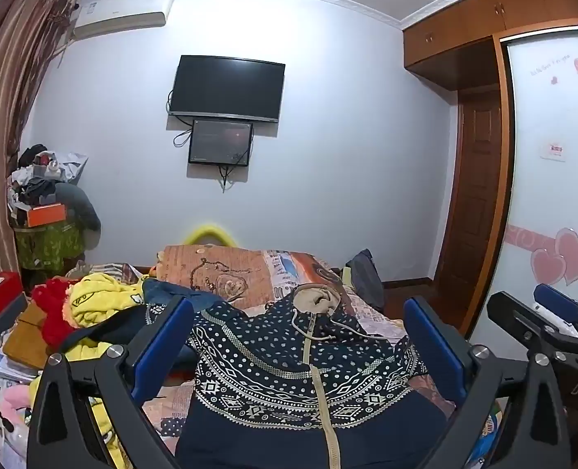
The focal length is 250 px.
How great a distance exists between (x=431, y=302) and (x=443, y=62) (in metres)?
2.054

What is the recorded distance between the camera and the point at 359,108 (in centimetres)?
169.0

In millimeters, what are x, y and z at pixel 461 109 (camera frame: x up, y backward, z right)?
(1189, -1778, 1653)

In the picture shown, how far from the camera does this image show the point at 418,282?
228.1 cm

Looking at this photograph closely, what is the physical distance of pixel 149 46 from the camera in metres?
1.186

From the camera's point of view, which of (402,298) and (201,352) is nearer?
(201,352)

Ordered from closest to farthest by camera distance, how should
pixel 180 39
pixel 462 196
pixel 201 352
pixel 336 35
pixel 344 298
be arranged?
pixel 201 352 < pixel 344 298 < pixel 180 39 < pixel 336 35 < pixel 462 196

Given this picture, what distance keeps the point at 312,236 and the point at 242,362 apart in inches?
57.28

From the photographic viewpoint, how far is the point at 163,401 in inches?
14.28

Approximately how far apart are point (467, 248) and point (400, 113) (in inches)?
51.87

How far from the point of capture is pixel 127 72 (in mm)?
1204

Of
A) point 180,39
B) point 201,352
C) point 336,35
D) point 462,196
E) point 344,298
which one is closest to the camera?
point 201,352

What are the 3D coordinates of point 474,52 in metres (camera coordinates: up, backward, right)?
(1.237, -1.008, 1.255)

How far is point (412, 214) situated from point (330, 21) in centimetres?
180.5

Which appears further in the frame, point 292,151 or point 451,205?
point 451,205

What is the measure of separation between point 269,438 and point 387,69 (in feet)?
7.606

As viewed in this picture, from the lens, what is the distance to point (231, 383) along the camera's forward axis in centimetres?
40.7

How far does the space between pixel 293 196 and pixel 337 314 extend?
1172mm

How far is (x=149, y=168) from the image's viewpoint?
1.449 m

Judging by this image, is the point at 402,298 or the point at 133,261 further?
the point at 402,298

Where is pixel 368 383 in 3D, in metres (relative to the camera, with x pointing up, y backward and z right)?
(-0.265, -0.373, 0.138)

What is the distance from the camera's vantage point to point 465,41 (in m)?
0.976

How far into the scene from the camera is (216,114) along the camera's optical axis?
4.609 feet
